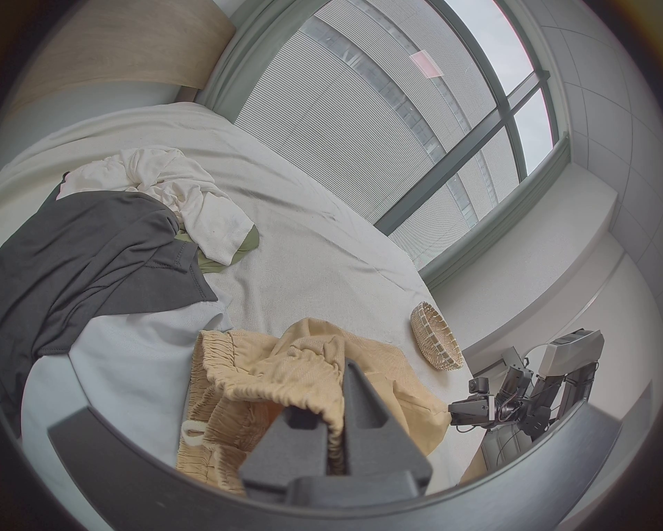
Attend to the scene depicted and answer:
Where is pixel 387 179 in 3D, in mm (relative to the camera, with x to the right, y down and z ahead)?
(431, -662, 1269)

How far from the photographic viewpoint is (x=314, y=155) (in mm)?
1063

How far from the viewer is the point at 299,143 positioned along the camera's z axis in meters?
0.994

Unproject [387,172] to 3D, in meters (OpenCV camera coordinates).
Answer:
(0.423, -0.699, 1.232)

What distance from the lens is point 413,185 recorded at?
52.24 inches

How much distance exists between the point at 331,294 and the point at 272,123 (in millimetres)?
1096

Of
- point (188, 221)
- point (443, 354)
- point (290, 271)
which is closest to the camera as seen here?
point (188, 221)

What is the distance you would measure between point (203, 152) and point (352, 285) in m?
0.578

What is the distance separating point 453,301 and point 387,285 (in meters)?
1.532

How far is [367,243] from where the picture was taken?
86.3 centimetres

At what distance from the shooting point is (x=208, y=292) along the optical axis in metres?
0.194

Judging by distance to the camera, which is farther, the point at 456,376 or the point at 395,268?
the point at 395,268

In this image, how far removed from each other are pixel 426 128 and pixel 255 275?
1.497 m

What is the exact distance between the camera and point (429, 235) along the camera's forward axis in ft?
5.051

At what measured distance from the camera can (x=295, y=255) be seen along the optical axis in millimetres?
407

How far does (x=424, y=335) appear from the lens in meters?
0.485

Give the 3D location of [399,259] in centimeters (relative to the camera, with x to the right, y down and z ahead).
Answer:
(47.6, -4.4, 120.2)

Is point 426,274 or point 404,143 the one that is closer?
point 404,143

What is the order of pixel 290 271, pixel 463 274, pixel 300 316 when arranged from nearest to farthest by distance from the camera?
pixel 300 316 < pixel 290 271 < pixel 463 274

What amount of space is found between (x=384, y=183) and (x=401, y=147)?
30.0 cm

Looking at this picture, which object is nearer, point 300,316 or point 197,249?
point 197,249

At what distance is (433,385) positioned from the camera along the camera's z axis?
0.422 metres

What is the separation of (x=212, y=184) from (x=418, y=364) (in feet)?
2.224
